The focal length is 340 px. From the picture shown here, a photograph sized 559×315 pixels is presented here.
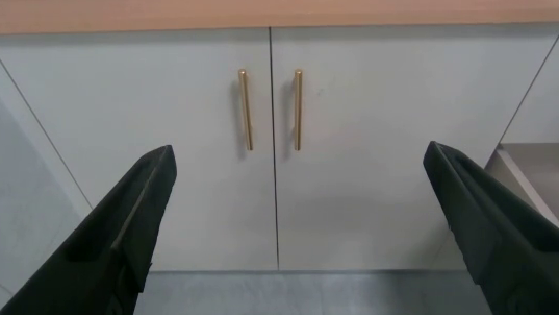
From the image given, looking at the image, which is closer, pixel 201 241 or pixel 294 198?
pixel 294 198

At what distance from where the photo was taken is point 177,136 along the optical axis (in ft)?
1.901

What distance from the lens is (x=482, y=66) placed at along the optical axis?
0.506 m

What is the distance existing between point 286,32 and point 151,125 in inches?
10.67

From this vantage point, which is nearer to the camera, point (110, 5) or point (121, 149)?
point (110, 5)

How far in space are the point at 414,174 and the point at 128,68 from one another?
1.771 ft

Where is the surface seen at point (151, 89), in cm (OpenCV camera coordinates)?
(-19.6, -10.4, 51.7)

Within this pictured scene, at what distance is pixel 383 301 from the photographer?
94.0cm

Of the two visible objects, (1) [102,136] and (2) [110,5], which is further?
(1) [102,136]

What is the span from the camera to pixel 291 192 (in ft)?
2.270

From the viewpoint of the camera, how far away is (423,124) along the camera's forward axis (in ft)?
1.900

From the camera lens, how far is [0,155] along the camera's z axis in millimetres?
512

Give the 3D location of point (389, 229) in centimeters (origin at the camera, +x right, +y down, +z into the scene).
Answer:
(25.9, 17.1, 78.8)

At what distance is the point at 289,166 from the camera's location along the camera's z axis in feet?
2.101

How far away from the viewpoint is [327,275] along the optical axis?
998 mm

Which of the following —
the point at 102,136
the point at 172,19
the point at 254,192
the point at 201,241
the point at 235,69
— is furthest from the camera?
the point at 201,241

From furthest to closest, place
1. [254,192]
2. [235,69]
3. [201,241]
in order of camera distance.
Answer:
[201,241], [254,192], [235,69]

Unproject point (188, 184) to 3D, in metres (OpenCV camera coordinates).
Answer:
(-0.179, 0.053, 0.663)

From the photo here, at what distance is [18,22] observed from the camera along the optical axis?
0.435 metres

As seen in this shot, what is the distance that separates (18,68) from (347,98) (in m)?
0.490

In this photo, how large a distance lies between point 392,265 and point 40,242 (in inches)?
32.01

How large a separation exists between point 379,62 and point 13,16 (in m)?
0.496

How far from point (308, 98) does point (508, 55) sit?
0.297 m
